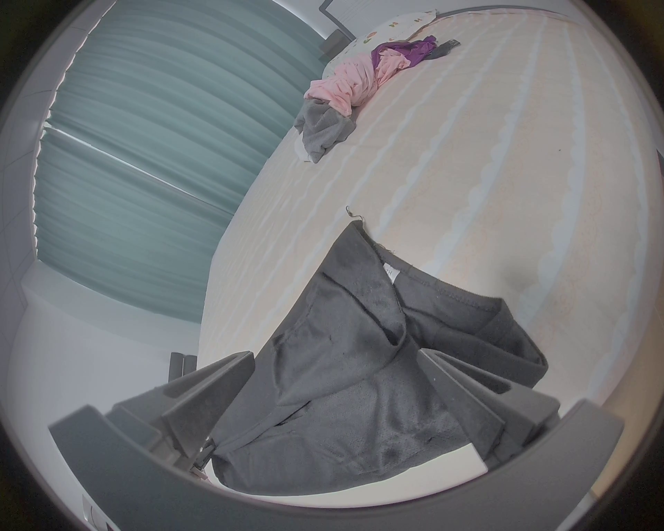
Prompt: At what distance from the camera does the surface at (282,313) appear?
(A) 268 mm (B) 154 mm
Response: A

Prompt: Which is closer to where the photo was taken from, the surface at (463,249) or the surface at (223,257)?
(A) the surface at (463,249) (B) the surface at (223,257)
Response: A

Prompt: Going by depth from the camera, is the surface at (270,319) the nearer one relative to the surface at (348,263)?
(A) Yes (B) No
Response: B

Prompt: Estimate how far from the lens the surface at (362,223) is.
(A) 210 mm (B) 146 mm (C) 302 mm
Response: A

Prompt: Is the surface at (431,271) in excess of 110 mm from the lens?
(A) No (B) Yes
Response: B

